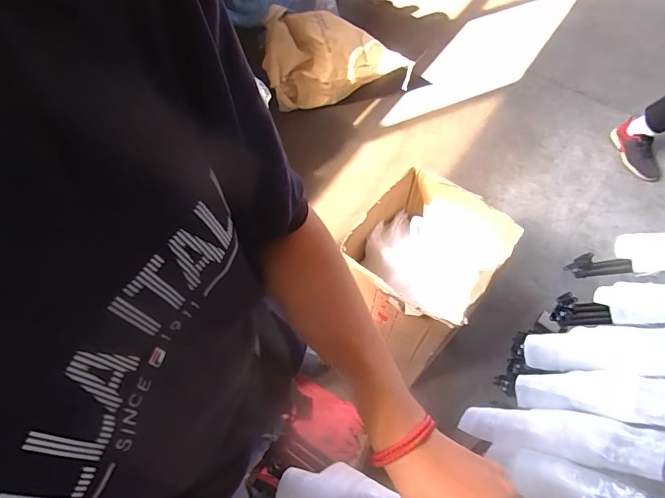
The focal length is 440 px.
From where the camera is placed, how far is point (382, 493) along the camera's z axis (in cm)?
38.3

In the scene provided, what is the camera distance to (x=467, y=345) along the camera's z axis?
4.826ft

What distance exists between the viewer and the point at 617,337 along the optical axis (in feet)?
2.08

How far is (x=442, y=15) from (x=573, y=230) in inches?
47.64

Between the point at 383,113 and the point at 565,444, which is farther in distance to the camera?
the point at 383,113

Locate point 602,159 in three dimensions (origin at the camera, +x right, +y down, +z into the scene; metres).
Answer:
(1.019, -0.337, 1.655)

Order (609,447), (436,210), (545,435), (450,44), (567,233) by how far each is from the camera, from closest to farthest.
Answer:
(609,447)
(545,435)
(436,210)
(567,233)
(450,44)

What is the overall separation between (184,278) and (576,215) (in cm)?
171.2

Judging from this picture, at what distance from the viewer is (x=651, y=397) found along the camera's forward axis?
20.34 inches

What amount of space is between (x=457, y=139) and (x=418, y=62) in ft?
1.46

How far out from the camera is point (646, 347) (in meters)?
0.59

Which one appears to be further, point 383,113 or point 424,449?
point 383,113

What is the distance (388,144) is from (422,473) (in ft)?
5.17

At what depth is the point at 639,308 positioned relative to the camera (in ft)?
2.10

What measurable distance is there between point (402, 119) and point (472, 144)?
299 mm

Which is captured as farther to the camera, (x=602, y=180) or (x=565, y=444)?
(x=602, y=180)

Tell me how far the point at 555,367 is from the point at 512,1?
2.01 meters

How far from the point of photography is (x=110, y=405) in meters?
0.21

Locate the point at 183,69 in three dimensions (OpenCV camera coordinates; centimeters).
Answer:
(-7.1, -8.5, 20.8)

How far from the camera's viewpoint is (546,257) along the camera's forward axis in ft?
4.98

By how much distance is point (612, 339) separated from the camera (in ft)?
2.06

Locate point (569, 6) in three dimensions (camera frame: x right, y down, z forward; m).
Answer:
(1.095, -1.120, 2.024)

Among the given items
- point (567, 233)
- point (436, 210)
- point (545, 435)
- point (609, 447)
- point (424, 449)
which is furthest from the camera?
point (567, 233)
